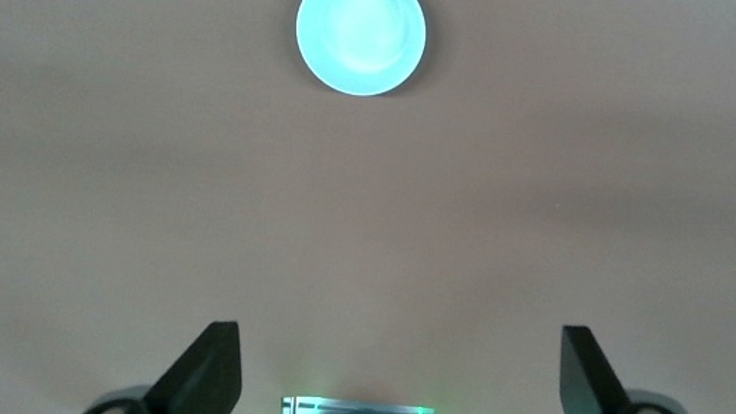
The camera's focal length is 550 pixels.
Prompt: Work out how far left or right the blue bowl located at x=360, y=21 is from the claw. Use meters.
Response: Left 0.066m

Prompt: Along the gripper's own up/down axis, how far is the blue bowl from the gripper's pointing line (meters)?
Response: Up 0.130m

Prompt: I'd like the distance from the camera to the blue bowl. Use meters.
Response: Around 0.548m

